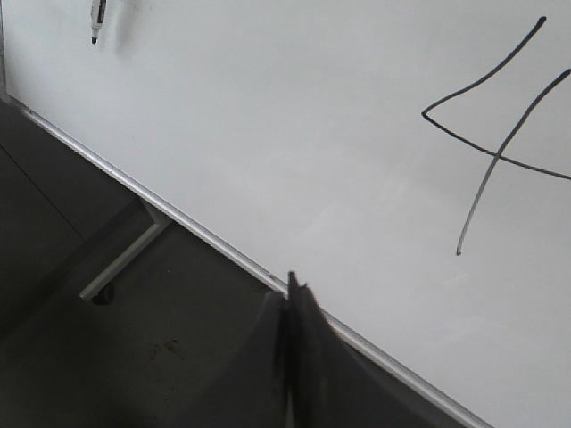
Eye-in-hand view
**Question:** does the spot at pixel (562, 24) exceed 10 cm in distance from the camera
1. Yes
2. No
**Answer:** 1. Yes

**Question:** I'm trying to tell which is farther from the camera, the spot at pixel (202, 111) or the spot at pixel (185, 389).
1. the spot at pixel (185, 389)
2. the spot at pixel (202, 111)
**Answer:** 1. the spot at pixel (185, 389)

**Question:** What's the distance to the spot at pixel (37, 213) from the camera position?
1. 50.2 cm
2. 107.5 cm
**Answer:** 2. 107.5 cm

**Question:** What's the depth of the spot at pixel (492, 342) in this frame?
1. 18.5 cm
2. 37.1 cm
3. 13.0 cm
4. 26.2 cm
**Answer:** 2. 37.1 cm

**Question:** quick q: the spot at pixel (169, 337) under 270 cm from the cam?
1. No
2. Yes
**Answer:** 2. Yes

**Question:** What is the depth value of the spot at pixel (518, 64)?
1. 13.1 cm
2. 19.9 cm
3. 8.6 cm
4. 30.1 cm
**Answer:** 4. 30.1 cm

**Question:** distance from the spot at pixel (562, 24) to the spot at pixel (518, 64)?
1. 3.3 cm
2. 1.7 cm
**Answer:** 1. 3.3 cm

